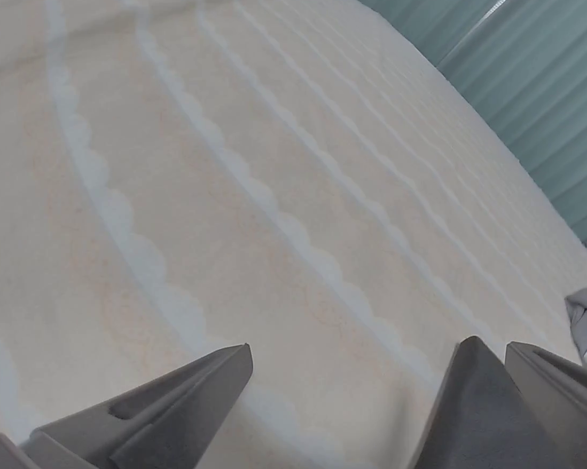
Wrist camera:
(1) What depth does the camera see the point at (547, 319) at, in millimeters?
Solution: Somewhere near 262 mm.
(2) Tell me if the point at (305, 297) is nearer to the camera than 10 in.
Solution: yes
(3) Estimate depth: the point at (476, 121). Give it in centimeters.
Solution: Around 75.7 cm.
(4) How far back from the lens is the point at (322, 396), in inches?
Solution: Estimated at 4.9 in.
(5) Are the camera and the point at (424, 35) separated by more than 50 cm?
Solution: yes
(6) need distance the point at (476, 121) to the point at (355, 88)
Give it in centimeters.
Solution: That's roughly 71.1 cm.
